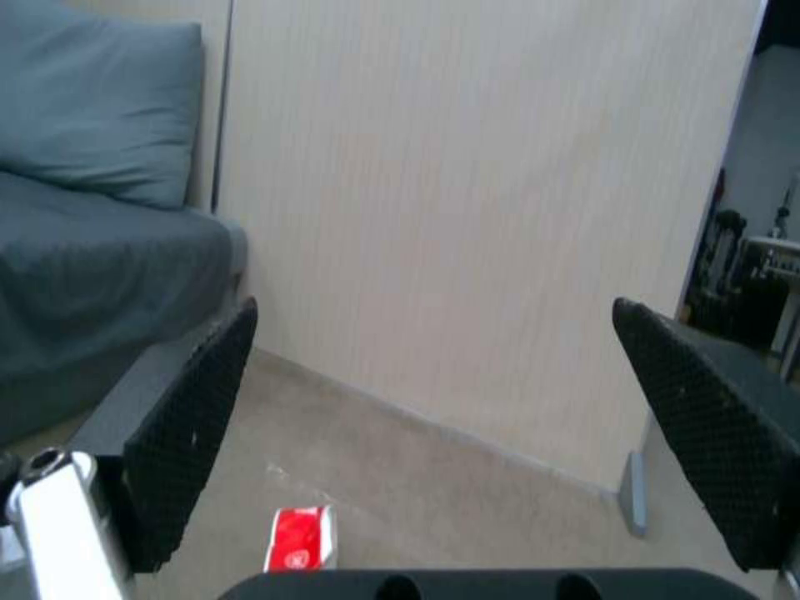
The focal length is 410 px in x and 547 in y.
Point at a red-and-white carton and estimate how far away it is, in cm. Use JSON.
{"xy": [302, 537], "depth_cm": 65.0}
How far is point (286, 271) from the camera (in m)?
1.262
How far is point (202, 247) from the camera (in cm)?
105.3
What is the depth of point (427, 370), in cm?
120.1
